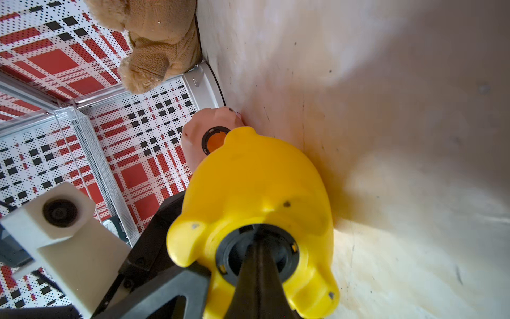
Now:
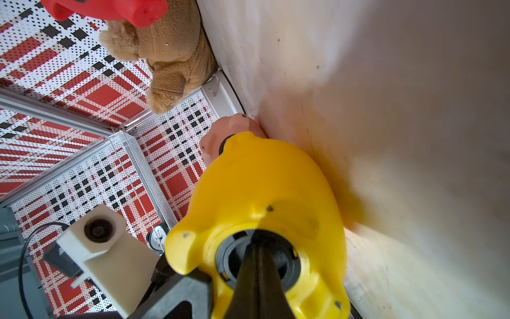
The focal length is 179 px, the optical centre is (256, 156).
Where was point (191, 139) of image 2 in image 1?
[158, 129]
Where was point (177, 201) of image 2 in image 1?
[133, 194]
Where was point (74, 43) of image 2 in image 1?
out of view
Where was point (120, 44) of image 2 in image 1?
[110, 9]
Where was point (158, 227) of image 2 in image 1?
[108, 222]
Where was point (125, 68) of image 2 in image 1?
[89, 36]
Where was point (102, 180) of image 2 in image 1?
[35, 162]
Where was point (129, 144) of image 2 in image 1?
[81, 124]
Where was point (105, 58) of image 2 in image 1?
[64, 19]
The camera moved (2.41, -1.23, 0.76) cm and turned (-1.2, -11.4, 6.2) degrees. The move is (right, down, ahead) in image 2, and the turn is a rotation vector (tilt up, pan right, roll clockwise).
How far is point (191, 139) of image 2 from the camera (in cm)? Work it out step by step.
In image 1: (158, 129)
Lens distortion: small
Corrected for the turn = (158, 129) rotated by (1.2, 11.4, -6.2) degrees = (198, 136)
Disparity in x = 198 − 191 = 7 px, too small to triangulate
Depth by eye ≈ 74.6 cm
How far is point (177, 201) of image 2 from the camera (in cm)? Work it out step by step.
In image 1: (133, 194)
Lens distortion: small
Corrected for the turn = (133, 194) rotated by (1.2, 11.4, -6.2) degrees = (184, 196)
Disparity in x = 184 − 177 = 7 px, too small to triangulate
Depth by eye ≈ 72.1 cm
